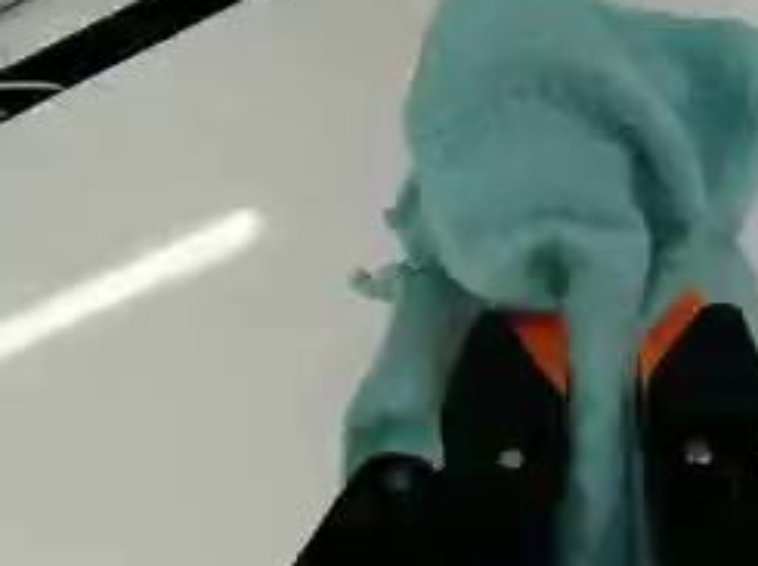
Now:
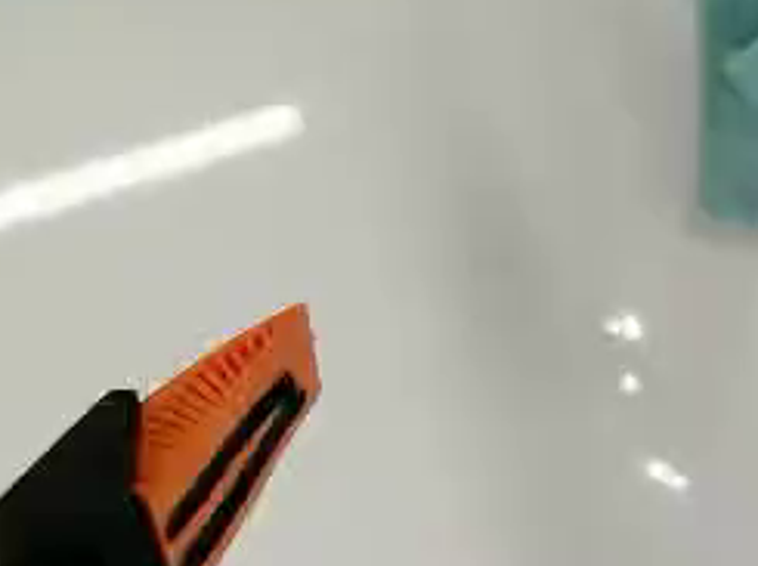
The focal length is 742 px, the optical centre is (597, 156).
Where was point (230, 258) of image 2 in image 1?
[37, 518]
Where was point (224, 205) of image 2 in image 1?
[28, 463]
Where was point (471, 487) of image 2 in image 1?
out of view
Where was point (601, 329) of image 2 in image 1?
hidden
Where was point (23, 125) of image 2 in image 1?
out of view
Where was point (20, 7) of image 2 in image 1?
out of view
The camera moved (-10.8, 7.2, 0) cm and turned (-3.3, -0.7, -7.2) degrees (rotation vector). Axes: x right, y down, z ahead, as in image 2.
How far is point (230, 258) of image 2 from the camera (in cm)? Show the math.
In image 1: (37, 518)
Lens distortion: too large to triangulate
Depth by eye ≈ 38.4 cm
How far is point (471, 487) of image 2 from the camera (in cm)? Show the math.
In image 1: out of view, so can't triangulate
Depth by eye ≈ 35.4 cm
